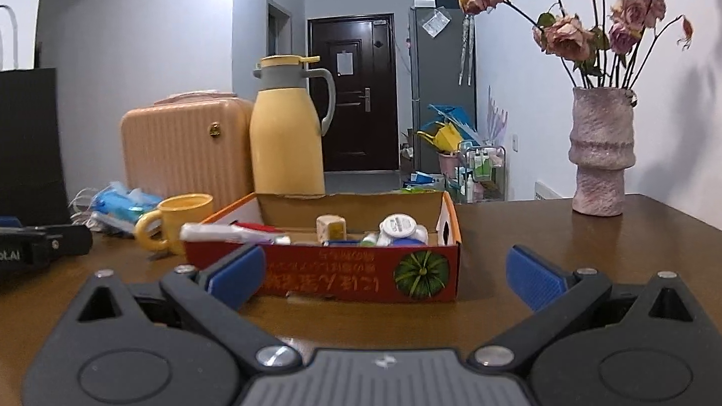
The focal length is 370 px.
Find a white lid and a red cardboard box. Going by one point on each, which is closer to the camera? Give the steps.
White lid: at (398, 226), depth ~ 44.6 cm
Red cardboard box: at (420, 273), depth ~ 37.9 cm
Depths: 37.9 < 44.6
Closer: red cardboard box
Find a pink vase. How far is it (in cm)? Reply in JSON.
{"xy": [600, 152], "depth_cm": 59.6}
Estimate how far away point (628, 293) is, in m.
0.076
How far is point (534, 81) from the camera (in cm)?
163.5
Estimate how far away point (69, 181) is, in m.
2.990
